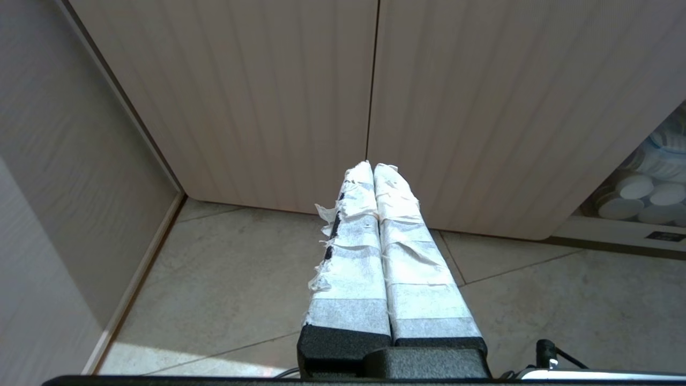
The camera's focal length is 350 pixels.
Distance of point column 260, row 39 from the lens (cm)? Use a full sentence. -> From the lens, point column 260, row 39 is about 47.5 cm away.
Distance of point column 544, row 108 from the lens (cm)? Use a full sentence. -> From the lens, point column 544, row 108 is about 50.1 cm away.
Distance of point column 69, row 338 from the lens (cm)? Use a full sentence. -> From the lens, point column 69, row 338 is about 60.8 cm away.
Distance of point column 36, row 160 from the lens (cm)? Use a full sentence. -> From the lens, point column 36, row 160 is about 50.8 cm away.
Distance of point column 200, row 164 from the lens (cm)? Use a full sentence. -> From the lens, point column 200, row 164 is about 73.2 cm away.
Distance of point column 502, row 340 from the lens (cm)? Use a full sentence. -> From the lens, point column 502, row 340 is about 70.9 cm away.
